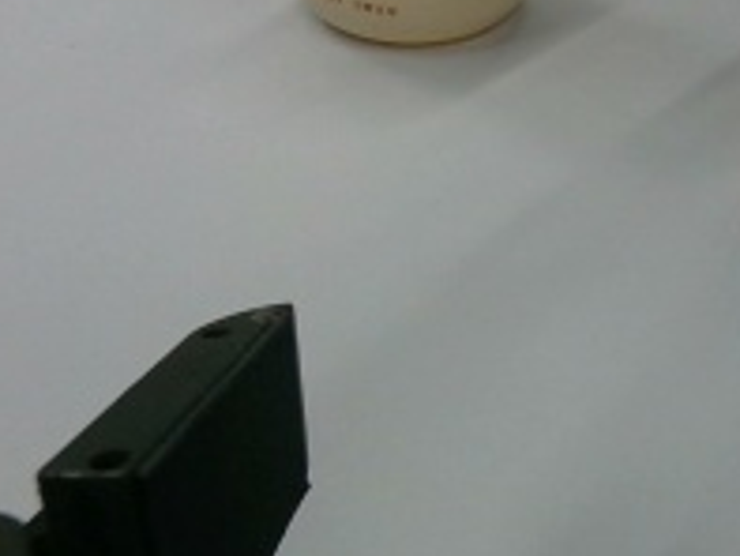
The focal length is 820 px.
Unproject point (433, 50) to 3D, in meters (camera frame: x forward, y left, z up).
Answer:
(0.355, -0.028, 0.098)

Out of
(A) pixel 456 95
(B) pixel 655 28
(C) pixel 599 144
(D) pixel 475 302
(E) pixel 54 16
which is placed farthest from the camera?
(E) pixel 54 16

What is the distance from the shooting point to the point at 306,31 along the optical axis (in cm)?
37.1

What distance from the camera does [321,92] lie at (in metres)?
0.336

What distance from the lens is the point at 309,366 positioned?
9.30 inches

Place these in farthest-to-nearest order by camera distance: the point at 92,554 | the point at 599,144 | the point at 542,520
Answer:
the point at 599,144, the point at 542,520, the point at 92,554

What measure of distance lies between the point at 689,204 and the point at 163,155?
188mm

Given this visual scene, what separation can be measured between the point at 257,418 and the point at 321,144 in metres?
0.227

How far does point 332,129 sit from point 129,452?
252 mm

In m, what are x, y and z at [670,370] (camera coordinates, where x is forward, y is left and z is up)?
(0.221, -0.085, -0.026)

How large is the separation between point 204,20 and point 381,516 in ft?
0.862

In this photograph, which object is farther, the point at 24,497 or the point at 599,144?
the point at 599,144

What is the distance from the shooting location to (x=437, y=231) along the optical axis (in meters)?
0.271

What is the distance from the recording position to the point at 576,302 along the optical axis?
0.797 feet

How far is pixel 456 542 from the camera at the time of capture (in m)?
0.192

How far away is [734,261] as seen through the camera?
0.819ft

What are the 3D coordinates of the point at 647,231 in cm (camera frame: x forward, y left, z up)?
(26.3, -9.3, 1.6)

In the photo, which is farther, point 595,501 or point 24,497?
point 24,497

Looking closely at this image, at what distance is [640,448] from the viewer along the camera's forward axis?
0.669 ft

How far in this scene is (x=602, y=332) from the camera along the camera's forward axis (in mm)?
234

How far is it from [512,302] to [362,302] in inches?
1.78

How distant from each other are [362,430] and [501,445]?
0.120 feet

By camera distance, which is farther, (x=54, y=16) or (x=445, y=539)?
(x=54, y=16)
